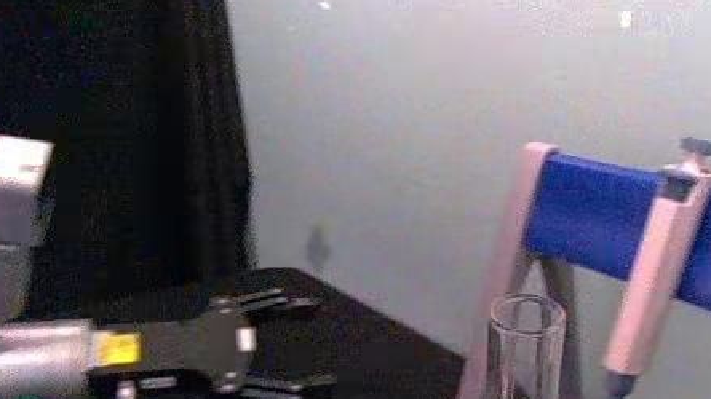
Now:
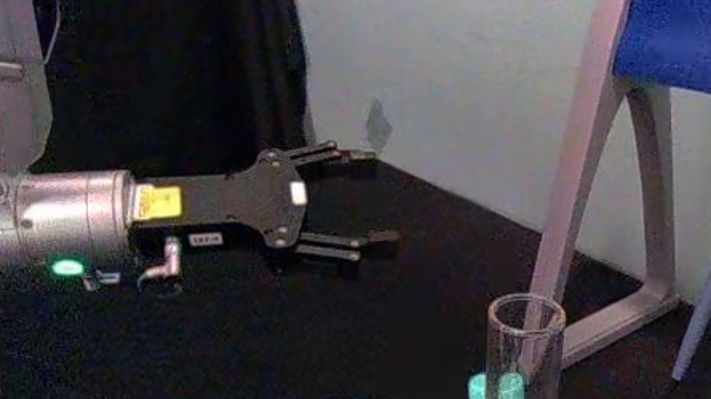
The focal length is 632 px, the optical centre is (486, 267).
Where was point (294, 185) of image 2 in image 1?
[242, 332]
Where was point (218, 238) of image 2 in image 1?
[167, 382]
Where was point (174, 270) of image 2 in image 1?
out of view
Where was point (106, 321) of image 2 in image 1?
out of view
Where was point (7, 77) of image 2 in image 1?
[2, 256]
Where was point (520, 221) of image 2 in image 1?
[449, 347]
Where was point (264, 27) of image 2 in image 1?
[213, 152]
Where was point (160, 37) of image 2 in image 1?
[111, 158]
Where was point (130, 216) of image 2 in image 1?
[89, 363]
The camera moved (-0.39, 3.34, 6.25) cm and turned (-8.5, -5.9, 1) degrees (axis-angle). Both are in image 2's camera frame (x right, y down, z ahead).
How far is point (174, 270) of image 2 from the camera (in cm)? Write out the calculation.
Match in image 1: out of view, so can't triangulate
Depth by eye ≈ 34.6 cm
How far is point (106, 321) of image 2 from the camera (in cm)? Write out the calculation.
Match in image 1: out of view, so can't triangulate
Depth by eye ≈ 50.4 cm
